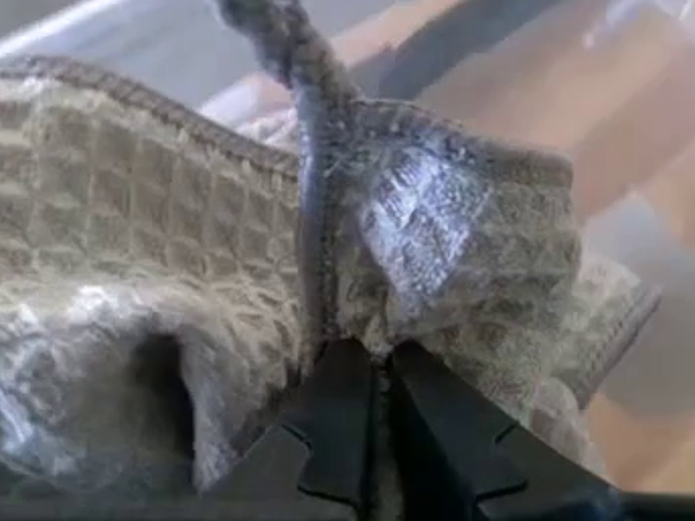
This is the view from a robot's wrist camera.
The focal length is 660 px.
> How far is the spot at (x=55, y=187) from where the picture was taken? Round it.
0.10 m
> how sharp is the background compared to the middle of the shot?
the background is blurrier
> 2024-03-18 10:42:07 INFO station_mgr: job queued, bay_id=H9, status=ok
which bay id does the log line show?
bay H9
> How far from the camera would you say the beige towel at pixel (x=71, y=256) is? Round it.
0.10 m
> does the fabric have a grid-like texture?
yes, it has a waffle-like pattern of small squares.
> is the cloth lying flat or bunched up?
it's bunched up and creased.
